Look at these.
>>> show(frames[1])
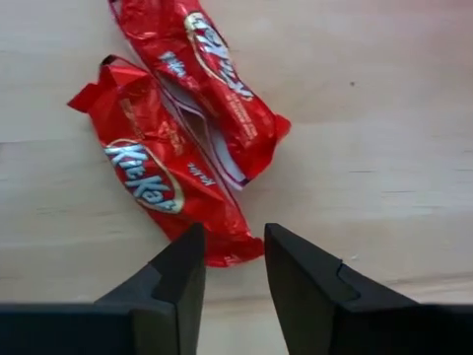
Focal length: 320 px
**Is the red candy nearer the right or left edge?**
left

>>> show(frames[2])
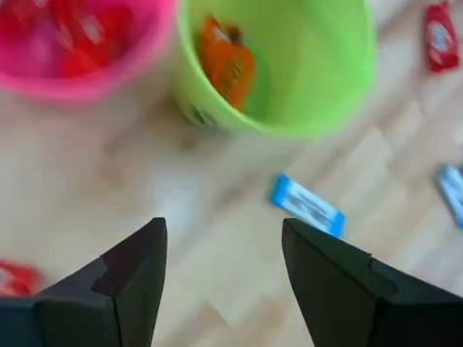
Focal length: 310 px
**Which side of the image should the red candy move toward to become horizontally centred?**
left

